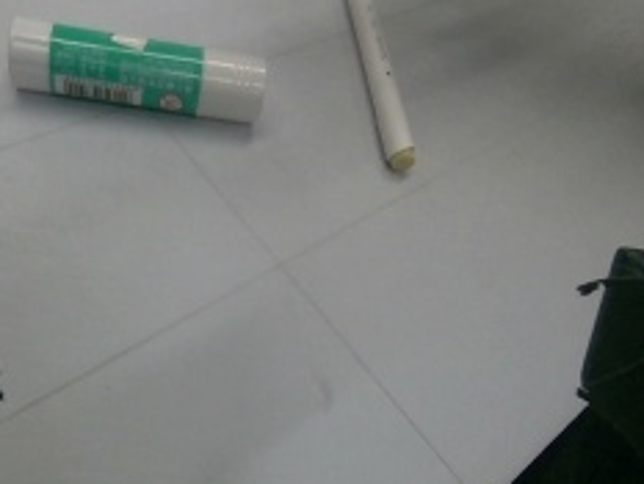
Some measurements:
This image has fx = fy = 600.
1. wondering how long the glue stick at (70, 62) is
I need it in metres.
0.095 metres.
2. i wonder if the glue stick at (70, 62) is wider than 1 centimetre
Yes.
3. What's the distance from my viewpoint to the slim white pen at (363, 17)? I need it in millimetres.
299 millimetres.
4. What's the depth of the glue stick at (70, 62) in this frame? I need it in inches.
8.6 inches.
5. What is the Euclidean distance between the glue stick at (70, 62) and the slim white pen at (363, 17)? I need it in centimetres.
15.9 centimetres.
